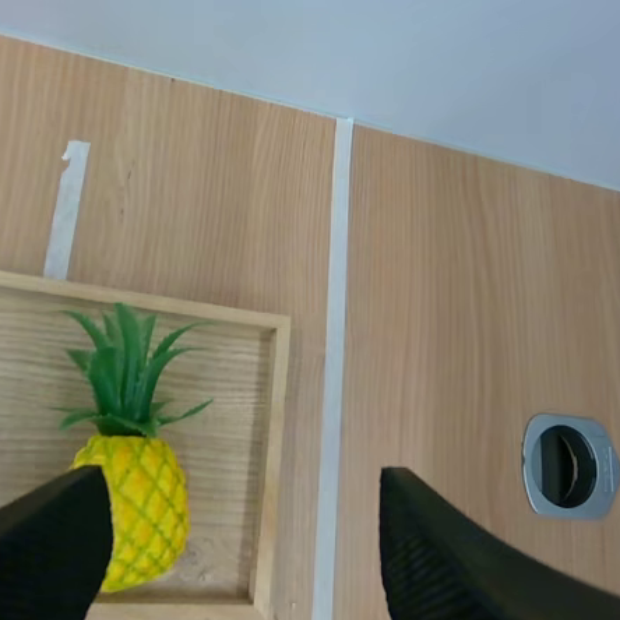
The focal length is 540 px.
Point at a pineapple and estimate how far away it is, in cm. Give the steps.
Location: (148, 510)
Opposite edges: (127, 588), (141, 320)
Span in the image = √((141 - 127)² + (588 - 320)²) = 268 px
Physical span ≈ 11.5 cm
Distance = focal length × physical span / span in the image = 540 × 11.5 / 268 = 23.2 cm
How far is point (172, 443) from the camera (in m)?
0.288
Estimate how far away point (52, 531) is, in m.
0.096
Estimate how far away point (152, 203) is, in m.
0.321
